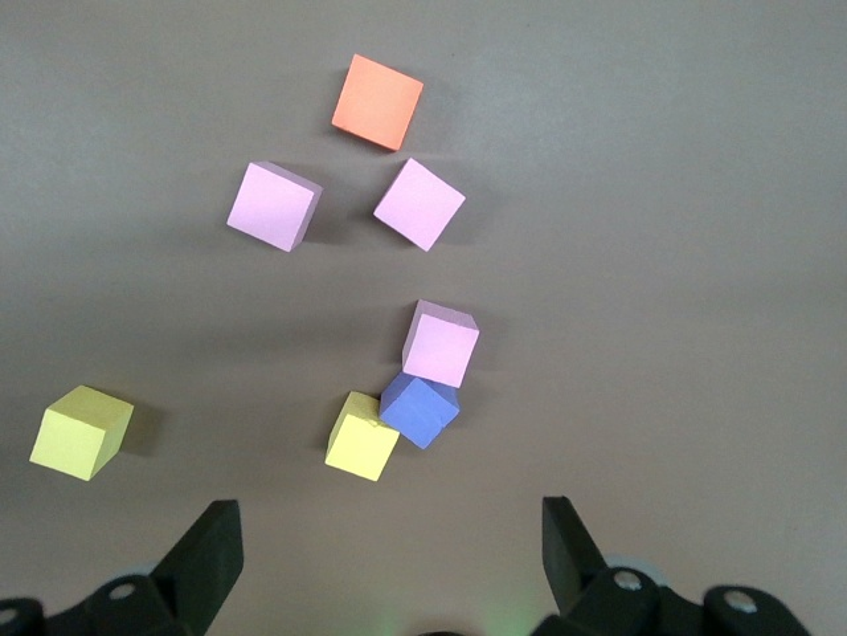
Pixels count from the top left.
The sideways correction needed to align the end effector with the orange block near column 377, row 100 is 1.1 inches to the left.
Relative to the gripper, the pink block near column 274, row 204 is on the left.
In the photo, the pink cube near column 442, row 337 is found to the right of the gripper.
The axial distance from the jaws to the orange block near column 377, row 100 is 11.5 inches.
Only counting the approach direction, the pink cube near column 442, row 337 is forward of the fingertip plane by 13.1 inches.
